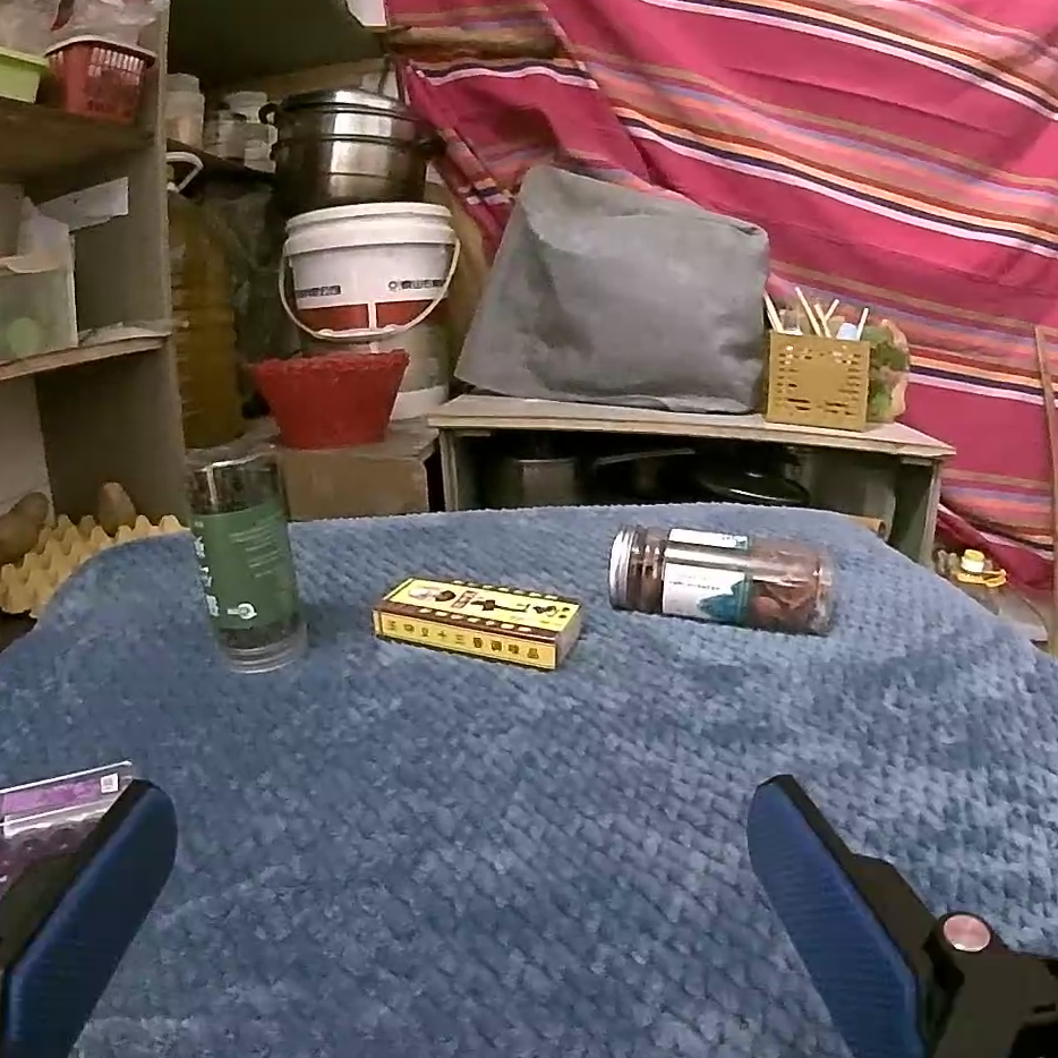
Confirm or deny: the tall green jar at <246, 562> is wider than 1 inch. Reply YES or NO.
YES.

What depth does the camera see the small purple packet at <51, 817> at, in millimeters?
263 millimeters.

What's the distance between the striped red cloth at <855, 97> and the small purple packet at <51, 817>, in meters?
1.557 meters.

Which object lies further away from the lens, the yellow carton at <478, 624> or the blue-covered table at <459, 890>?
The yellow carton.

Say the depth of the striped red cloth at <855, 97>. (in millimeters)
923 millimeters.

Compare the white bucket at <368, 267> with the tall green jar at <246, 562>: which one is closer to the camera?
The tall green jar.

